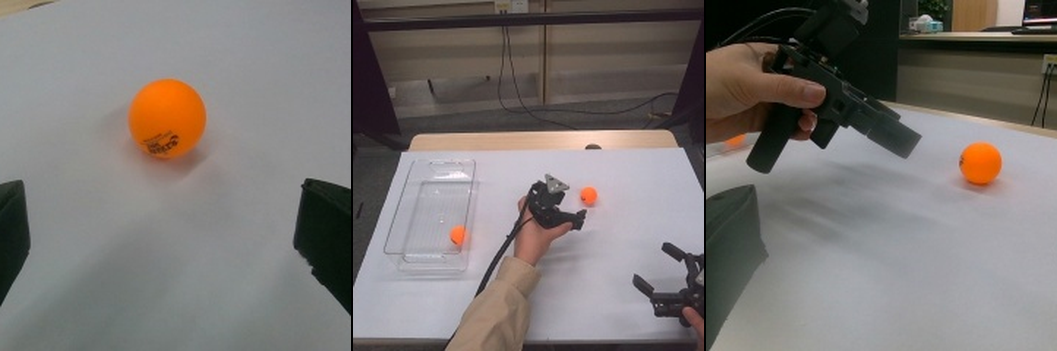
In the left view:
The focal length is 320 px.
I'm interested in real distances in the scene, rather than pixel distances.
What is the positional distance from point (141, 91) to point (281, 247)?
3.94 inches

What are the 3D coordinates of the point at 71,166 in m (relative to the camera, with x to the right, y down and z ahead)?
(-0.055, -0.005, 0.162)

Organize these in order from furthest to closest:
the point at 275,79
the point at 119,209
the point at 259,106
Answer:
the point at 275,79 → the point at 259,106 → the point at 119,209

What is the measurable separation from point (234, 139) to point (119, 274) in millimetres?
106

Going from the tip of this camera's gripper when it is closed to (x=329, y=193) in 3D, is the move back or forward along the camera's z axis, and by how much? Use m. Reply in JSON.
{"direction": "back", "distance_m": 0.033}

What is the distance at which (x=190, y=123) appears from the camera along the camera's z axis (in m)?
0.152

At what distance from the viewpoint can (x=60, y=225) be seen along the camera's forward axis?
141 millimetres

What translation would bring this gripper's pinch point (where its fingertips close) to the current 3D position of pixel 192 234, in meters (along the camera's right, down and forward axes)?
(0.014, 0.020, 0.038)

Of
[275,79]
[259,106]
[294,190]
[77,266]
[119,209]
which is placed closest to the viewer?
[77,266]

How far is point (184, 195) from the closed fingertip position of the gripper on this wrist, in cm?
5.2

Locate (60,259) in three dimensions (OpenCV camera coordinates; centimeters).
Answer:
(-5.0, 3.7, 13.2)

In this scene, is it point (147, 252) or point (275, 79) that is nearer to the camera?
point (147, 252)

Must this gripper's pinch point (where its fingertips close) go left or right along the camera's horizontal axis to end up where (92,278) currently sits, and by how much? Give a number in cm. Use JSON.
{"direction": "left", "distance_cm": 2.8}

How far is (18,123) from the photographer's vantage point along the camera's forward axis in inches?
6.80

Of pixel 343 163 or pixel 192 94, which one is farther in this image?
pixel 343 163

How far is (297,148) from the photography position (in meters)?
0.199

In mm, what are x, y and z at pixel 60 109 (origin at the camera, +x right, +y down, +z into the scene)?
(-70, -41, 186)

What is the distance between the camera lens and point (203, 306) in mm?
133

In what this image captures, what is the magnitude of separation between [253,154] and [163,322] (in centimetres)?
10.7

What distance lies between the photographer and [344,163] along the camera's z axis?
0.651 ft

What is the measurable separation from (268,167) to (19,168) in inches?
5.32

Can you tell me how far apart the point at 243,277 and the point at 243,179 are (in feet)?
0.179

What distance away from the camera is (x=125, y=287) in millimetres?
131

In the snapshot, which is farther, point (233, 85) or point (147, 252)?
point (233, 85)

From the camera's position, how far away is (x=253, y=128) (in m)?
0.204

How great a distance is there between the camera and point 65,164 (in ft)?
0.532

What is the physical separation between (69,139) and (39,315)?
0.306ft
